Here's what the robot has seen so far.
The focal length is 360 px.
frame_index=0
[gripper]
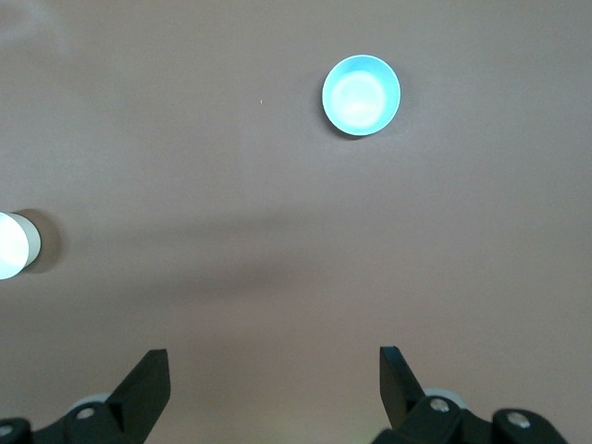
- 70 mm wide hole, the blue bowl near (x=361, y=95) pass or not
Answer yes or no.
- No
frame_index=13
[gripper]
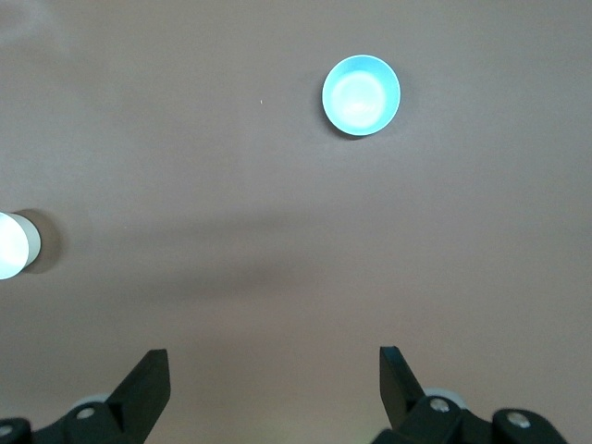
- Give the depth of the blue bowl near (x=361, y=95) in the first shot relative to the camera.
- About 586 mm
